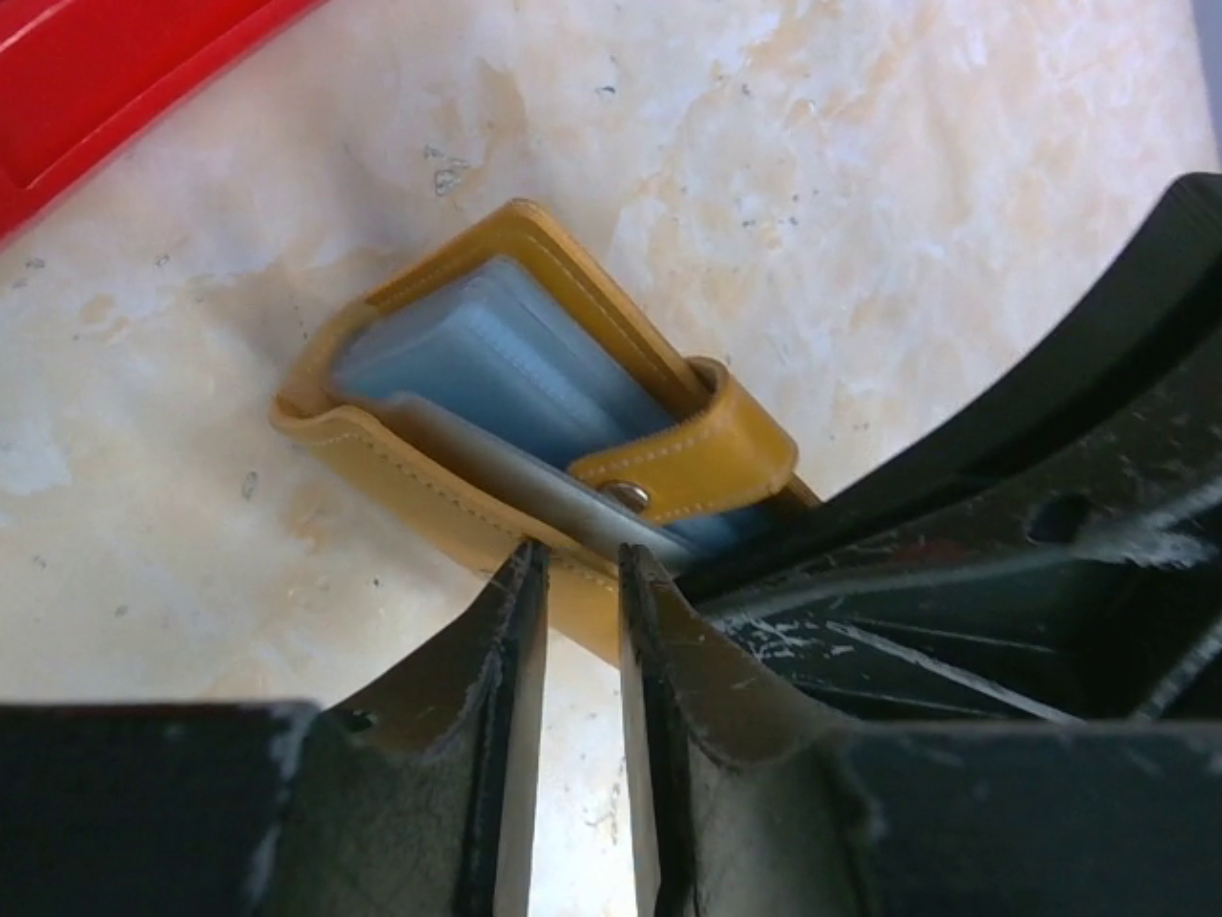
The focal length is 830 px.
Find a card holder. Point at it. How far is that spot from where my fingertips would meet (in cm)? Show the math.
Where the fingertips would meet: pixel (580, 566), depth: about 14.9 cm
Card holder: pixel (699, 472), depth: about 14.0 cm
Ahead = object depth - fingertip depth = 14.0 - 14.9 = -0.9 cm
Right of the fingertips: about 2.0 cm
Down from the fingertips: about -1.7 cm
Total distance = sqrt(ahead^2 + right^2 + down^2) = sqrt((-0.9)^2 + 2.0^2 + (-1.7)^2) = 2.8 cm
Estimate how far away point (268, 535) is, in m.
0.180
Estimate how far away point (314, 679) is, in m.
0.186
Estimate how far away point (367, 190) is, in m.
0.191
